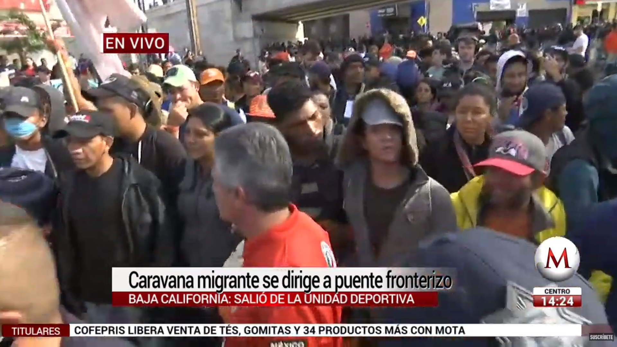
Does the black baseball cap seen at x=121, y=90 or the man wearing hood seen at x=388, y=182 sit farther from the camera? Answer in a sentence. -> When the black baseball cap seen at x=121, y=90 and the man wearing hood seen at x=388, y=182 are compared by camera distance, the farther is the black baseball cap.
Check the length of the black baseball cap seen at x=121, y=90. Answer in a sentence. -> The physical length of the black baseball cap seen at x=121, y=90 comes to roughly 0.9 feet.
